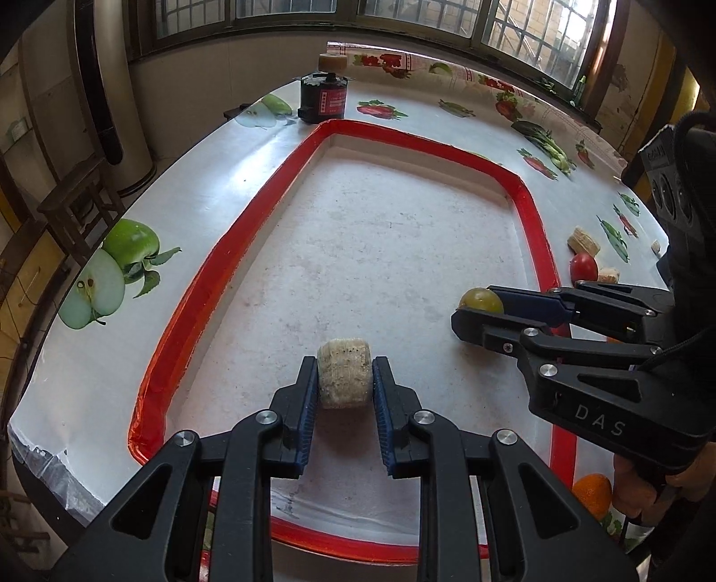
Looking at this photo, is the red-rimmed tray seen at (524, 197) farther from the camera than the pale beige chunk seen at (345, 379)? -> Yes
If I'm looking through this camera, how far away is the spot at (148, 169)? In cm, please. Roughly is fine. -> Approximately 137 cm
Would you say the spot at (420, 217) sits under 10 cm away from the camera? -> No
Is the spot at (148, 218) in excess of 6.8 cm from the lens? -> Yes
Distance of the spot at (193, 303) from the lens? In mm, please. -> Approximately 117 mm
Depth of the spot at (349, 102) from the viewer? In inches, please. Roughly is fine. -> Approximately 14 in
